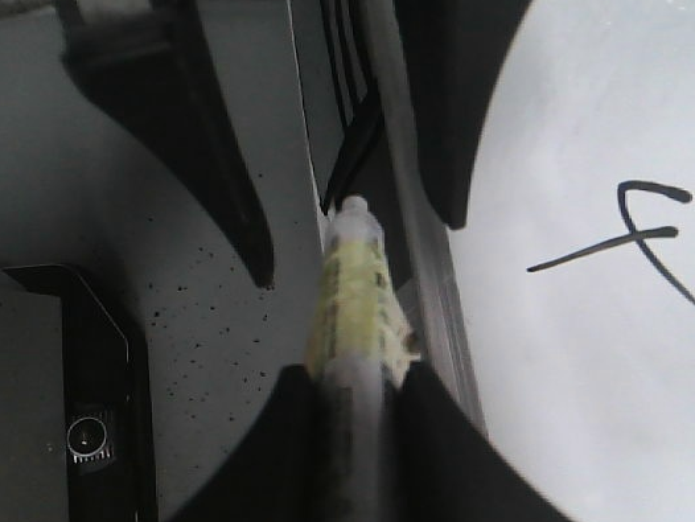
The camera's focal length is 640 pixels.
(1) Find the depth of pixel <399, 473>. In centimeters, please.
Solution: Roughly 9.4 centimeters.
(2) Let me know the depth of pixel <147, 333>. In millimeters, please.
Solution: I'd say 1076 millimeters.
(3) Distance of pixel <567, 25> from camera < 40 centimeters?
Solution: yes
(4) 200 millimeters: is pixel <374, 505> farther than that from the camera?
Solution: no
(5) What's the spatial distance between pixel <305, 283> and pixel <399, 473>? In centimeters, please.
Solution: That's roughly 104.4 centimeters.
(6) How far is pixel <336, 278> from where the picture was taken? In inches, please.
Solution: Depth: 5.3 inches.
